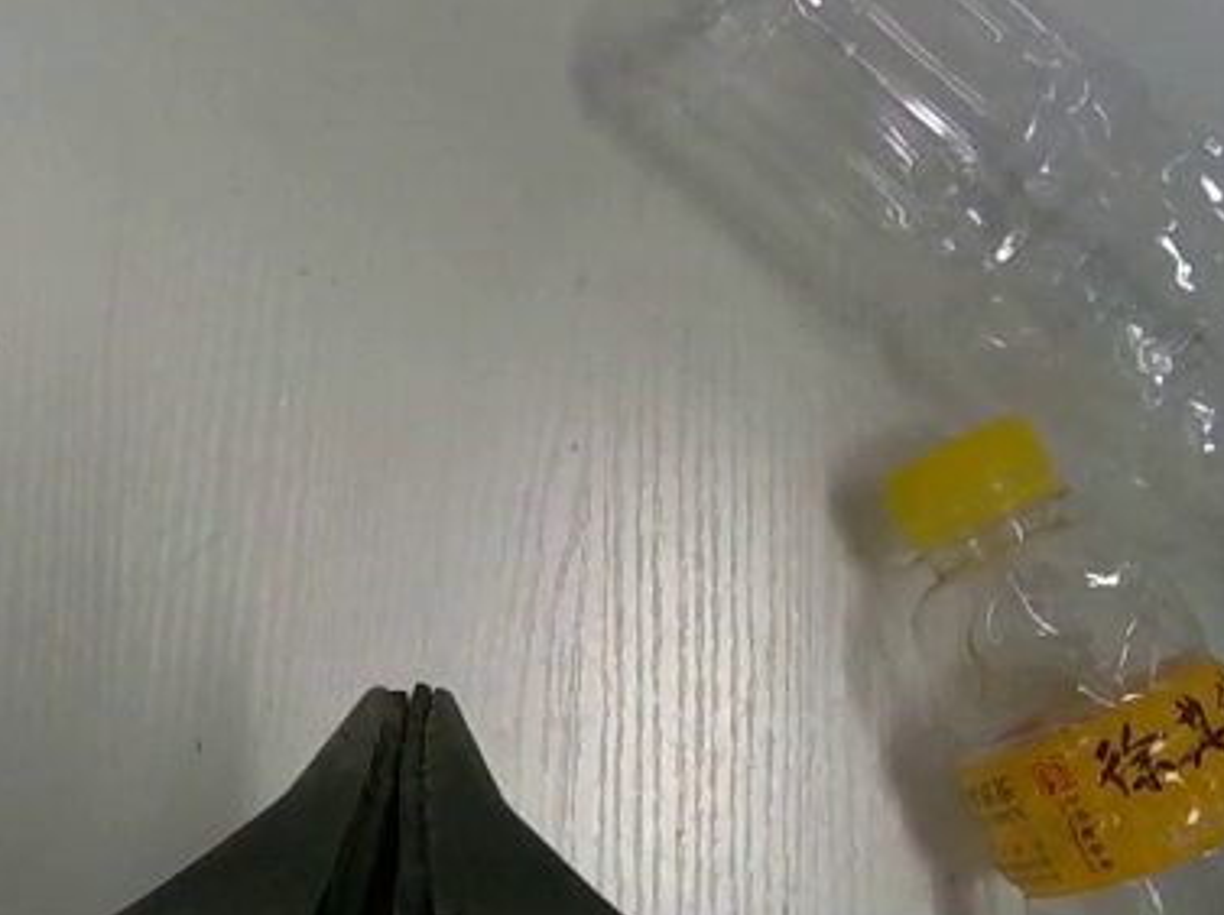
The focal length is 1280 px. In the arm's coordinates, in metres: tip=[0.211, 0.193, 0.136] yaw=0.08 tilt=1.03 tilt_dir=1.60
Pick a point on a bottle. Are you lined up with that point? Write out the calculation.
Bottle: pixel (1121, 770)
Going straight down, the gripper lands at: (383, 739)
Gap right in the picture ~ 0.132 m
Gap up in the picture ~ -0.005 m
Picture right, in the arm's axes = (cos(yaw), sin(yaw)) = (cos(0.08), sin(0.08)) = (0.997, 0.080)
Picture up, in the arm's axes = (-sin(yaw), cos(yaw)) = (-0.080, 0.997)
Move = gap right * picture right + gap up * picture up = 0.132 * (0.997, 0.080) + (-0.005) * (-0.080, 0.997) = (0.132, 0.006) m
Target = tip + move = (0.211, 0.193) + (0.132, 0.006) = (0.343, 0.199) m
Length of the move = sqrt(0.132**2 + 0.006**2) = 0.132 m
Lined up (within 0.02 m)? 0.132 >= 0.02, so no
